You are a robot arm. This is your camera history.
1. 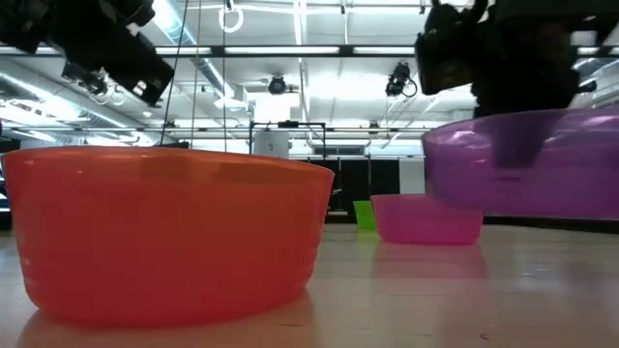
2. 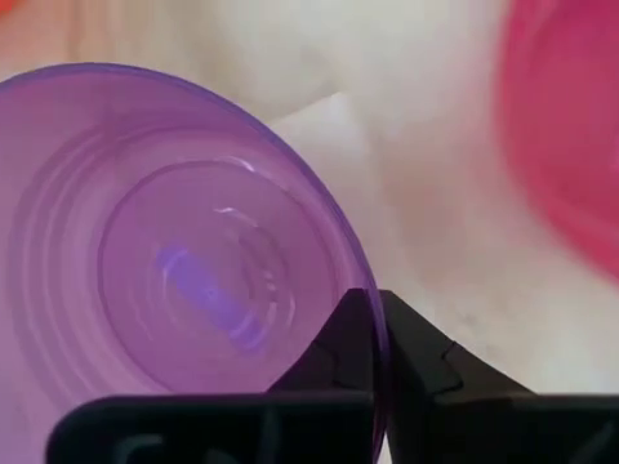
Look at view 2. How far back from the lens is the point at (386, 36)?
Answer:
14.3 cm
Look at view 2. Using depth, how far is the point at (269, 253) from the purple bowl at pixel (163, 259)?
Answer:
3.5 cm
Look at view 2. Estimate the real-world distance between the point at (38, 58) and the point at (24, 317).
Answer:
10.2 cm
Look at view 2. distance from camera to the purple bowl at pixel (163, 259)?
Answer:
13.7 cm
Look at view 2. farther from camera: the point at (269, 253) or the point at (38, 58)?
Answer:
the point at (38, 58)
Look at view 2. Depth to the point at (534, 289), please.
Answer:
14.6 cm
